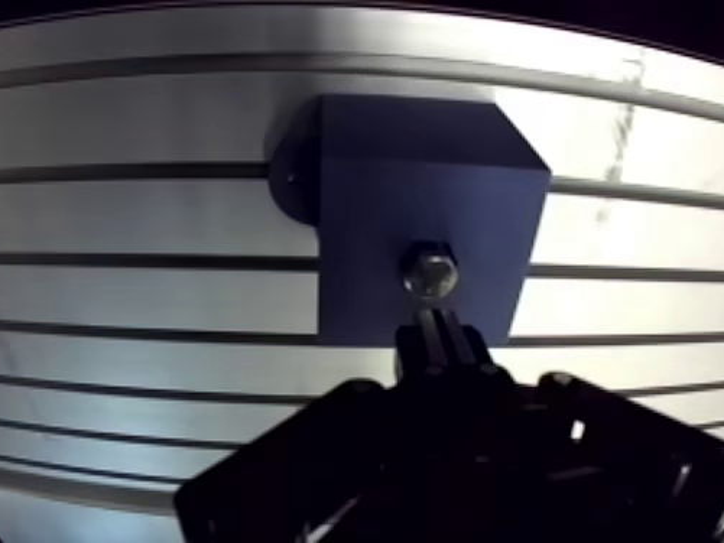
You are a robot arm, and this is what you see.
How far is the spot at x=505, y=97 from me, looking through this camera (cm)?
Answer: Maybe 22.6 centimetres.
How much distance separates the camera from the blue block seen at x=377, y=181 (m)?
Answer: That's 0.171 metres.
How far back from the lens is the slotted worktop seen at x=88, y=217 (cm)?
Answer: Depth: 24.8 centimetres.
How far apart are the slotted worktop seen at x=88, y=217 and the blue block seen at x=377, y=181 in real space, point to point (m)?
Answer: Around 0.159 metres.
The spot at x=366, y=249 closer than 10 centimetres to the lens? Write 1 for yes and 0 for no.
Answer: 0
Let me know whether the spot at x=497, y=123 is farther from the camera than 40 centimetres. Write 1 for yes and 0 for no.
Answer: 0
